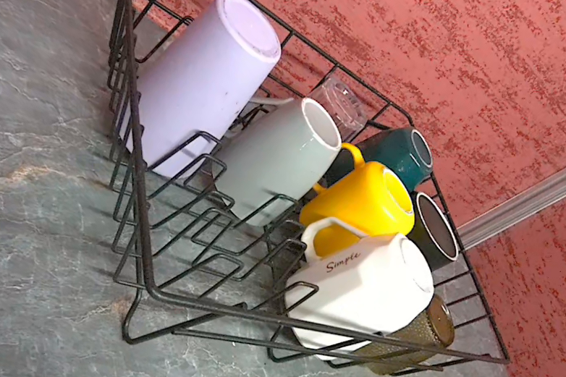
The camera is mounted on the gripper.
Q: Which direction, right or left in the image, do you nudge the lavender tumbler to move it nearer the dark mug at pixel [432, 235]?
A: right
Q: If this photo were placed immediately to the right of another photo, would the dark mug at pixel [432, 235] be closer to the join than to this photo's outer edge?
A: no
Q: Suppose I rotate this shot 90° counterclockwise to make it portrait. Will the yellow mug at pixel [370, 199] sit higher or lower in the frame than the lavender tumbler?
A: higher
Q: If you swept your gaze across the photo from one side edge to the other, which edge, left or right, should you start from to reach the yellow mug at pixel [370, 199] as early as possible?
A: right
